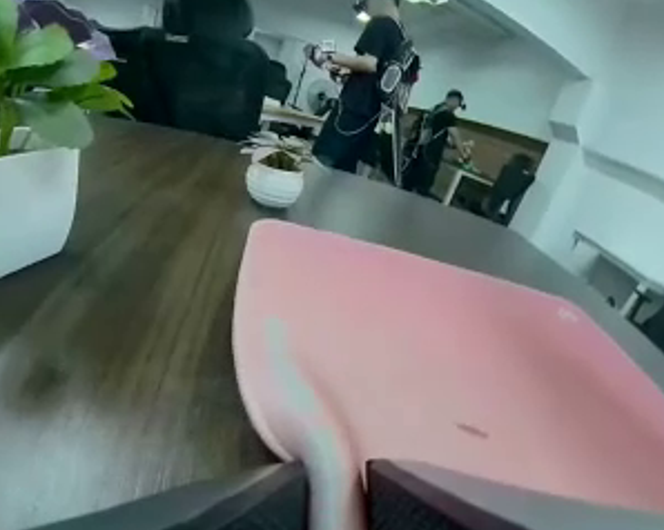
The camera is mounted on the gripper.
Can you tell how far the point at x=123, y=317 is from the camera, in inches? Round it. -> 6
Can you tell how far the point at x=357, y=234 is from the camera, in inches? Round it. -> 15
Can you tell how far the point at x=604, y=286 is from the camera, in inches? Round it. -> 96
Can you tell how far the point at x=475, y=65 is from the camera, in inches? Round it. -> 164
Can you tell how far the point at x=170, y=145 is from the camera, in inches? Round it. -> 19
